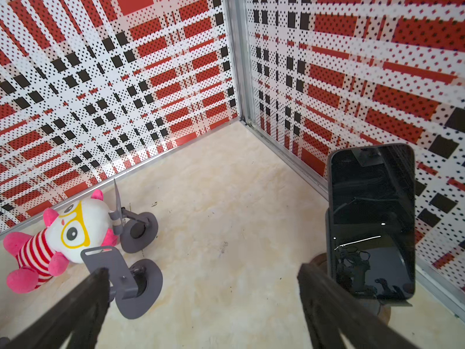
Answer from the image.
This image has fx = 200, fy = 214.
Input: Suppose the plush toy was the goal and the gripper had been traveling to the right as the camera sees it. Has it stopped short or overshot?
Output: overshot
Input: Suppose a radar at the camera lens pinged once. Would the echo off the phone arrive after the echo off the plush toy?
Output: no
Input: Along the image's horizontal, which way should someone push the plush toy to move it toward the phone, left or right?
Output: right
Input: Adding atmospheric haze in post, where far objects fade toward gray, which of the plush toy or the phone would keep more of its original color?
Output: the phone
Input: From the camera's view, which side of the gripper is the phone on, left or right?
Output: right
